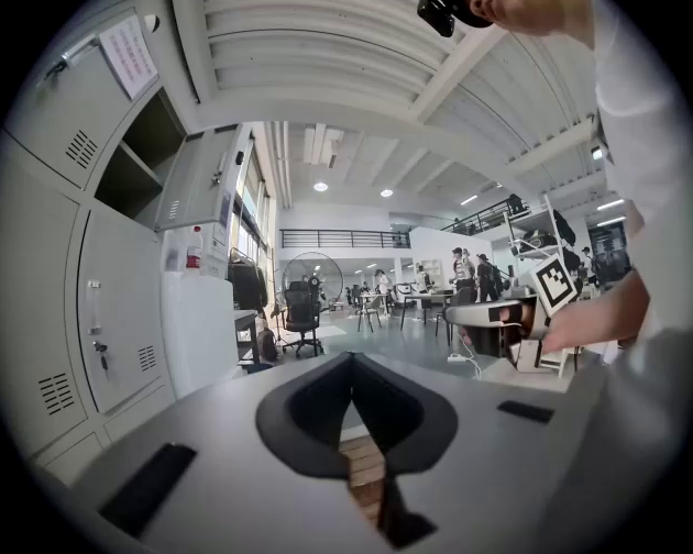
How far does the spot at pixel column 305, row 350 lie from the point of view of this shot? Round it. About 2.47 meters
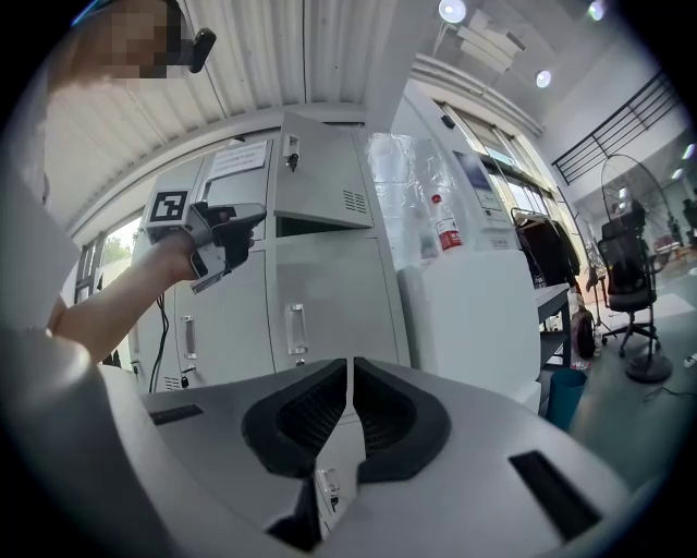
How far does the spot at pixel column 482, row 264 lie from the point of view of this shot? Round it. About 0.38 meters
